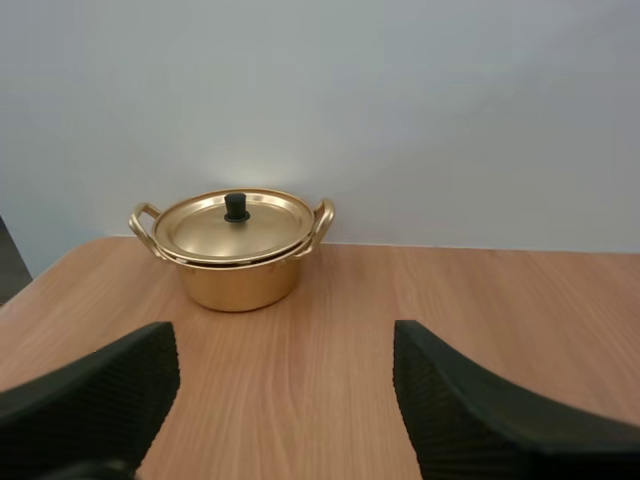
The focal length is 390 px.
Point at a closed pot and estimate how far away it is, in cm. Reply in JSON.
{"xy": [238, 251], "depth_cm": 36.7}
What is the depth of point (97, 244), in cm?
52.4
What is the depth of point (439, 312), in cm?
40.6
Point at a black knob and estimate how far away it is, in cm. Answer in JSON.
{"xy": [237, 207], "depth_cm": 40.3}
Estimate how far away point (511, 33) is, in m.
0.395
